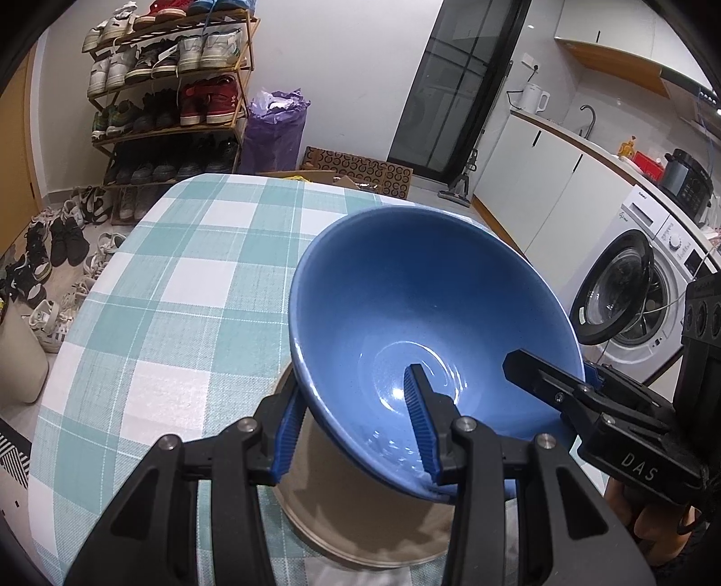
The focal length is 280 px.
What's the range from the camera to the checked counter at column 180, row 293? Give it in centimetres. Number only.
25.2
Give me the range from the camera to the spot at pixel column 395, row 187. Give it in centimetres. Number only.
118.7
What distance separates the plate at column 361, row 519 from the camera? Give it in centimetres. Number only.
14.6
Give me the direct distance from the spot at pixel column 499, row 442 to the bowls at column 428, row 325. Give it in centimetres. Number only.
13.1
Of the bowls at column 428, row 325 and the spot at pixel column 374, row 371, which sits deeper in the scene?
bowls at column 428, row 325
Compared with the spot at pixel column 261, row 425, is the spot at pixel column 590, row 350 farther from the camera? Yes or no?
yes
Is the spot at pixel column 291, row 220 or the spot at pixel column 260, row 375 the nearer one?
spot at pixel column 260, row 375
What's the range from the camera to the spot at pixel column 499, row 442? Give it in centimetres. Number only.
6.6
